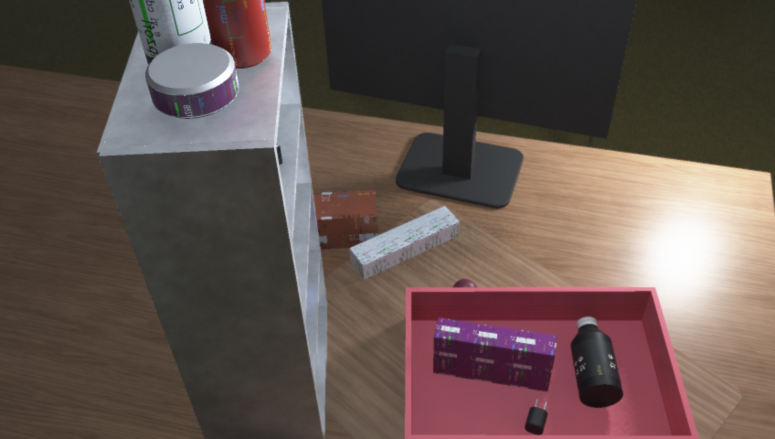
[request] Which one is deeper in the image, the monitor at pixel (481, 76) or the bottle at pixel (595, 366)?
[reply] monitor
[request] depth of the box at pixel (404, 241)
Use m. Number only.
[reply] 1.33
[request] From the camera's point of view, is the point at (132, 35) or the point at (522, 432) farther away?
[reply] point at (132, 35)
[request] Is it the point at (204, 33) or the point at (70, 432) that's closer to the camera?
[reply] point at (204, 33)
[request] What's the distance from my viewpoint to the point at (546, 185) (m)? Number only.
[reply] 1.48
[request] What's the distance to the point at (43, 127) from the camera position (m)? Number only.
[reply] 1.65
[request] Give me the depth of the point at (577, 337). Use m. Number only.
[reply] 1.16
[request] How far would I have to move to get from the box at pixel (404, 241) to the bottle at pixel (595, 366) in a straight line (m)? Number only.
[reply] 0.38
